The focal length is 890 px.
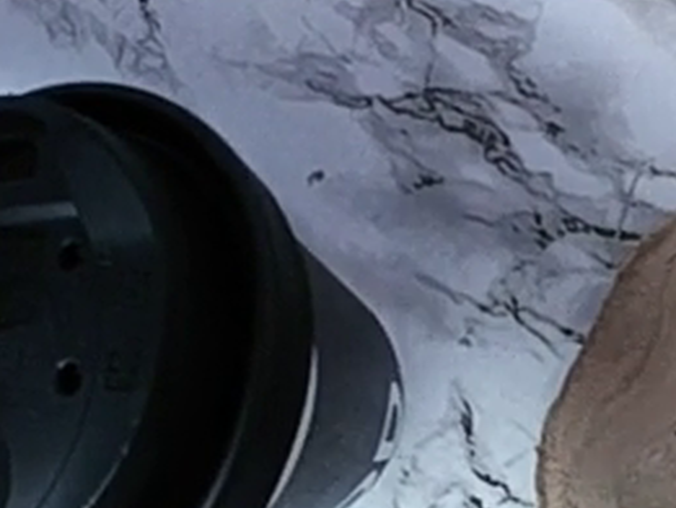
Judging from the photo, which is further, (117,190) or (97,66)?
(97,66)

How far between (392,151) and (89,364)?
149 millimetres

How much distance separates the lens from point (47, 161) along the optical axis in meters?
0.116

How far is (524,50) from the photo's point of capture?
23.6cm

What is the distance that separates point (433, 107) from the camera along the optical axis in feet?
0.792

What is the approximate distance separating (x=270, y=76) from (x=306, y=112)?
0.059ft

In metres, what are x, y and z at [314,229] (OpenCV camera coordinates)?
(-0.006, -0.007, 0.244)

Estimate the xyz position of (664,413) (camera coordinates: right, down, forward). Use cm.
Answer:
(6.4, 3.1, 16.6)

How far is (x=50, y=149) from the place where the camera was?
0.116 m

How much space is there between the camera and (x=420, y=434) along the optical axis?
8.70 inches

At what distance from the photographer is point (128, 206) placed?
0.108 m

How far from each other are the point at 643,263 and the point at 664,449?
0.194ft

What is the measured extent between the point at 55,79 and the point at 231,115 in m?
0.073

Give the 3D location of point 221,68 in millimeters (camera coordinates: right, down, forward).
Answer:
(-35, -57, 268)

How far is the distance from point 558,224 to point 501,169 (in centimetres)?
2.1

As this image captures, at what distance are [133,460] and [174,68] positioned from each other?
192mm

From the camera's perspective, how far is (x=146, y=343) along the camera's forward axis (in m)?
0.103

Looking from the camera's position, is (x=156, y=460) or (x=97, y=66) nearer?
(x=156, y=460)

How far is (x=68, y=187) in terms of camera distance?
0.113 metres

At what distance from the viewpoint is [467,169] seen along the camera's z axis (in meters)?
0.234
